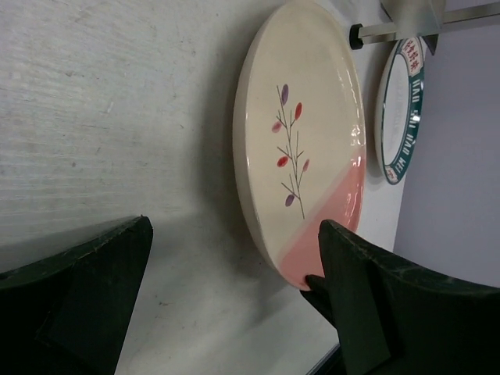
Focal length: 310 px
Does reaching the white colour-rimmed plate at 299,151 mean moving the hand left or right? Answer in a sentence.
The white colour-rimmed plate at 299,151 is positioned to the gripper's right.

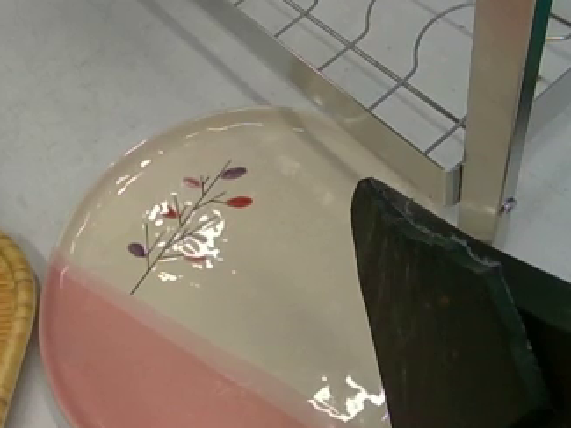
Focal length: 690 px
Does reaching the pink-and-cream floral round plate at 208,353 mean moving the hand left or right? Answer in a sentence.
The pink-and-cream floral round plate at 208,353 is positioned to the gripper's right.

